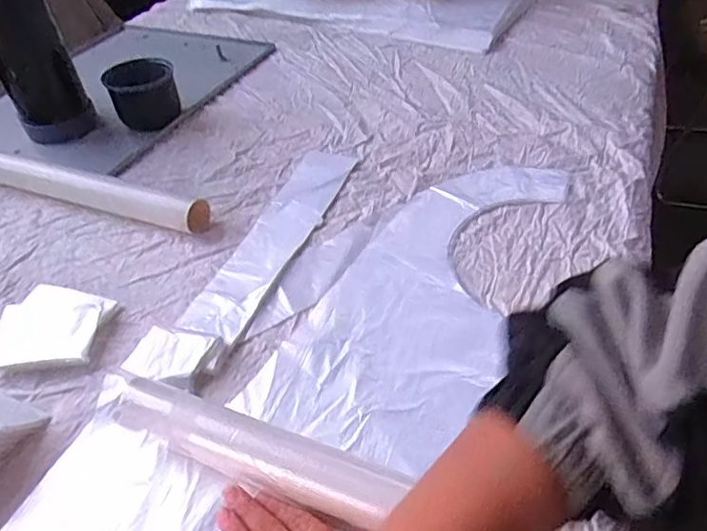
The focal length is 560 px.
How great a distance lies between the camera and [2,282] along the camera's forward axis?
0.569 m

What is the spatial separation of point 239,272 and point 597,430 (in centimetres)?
38.2

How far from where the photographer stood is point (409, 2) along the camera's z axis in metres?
0.995

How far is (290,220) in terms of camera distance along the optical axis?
23.98 inches

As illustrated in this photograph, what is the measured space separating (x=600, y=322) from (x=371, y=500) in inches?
7.24

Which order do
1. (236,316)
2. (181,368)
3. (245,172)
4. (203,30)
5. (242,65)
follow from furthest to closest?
(203,30) > (242,65) > (245,172) > (236,316) > (181,368)

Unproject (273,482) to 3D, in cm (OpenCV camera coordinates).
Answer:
(-5.3, 14.3, 36.9)

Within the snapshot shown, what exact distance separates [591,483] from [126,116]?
73.4 centimetres

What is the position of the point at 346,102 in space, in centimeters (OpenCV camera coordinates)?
(-0.9, -23.0, 79.0)

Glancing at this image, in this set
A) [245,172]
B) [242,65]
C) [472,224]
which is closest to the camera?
[472,224]

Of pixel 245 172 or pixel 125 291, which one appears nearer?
pixel 125 291

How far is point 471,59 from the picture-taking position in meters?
0.859

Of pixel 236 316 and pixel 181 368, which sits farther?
pixel 236 316

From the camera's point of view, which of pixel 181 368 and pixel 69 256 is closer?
pixel 181 368

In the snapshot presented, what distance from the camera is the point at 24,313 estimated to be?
1.691ft

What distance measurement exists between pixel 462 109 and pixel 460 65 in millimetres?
139

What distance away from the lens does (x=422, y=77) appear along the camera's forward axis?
833mm

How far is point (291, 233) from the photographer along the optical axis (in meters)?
0.591

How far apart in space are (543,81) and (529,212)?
29.7 centimetres

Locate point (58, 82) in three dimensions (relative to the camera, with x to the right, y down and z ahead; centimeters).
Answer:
(-38.0, -23.6, 73.2)

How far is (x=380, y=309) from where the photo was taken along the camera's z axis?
502 mm

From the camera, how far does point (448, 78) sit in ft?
2.712

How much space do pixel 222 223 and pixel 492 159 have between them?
325mm
